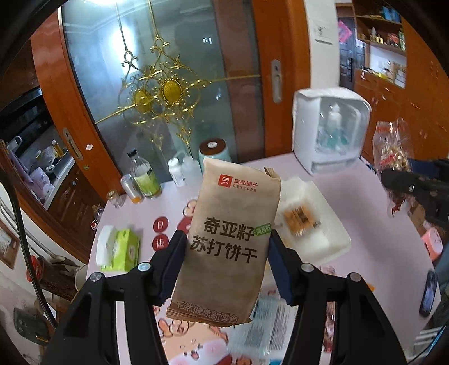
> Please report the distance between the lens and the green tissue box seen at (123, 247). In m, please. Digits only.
0.394
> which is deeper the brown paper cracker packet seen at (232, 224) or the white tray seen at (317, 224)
white tray
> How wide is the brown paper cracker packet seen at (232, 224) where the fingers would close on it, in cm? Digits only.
5.5
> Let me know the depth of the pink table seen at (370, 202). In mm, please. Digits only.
437
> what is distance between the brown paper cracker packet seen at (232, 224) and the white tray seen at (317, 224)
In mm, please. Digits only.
363
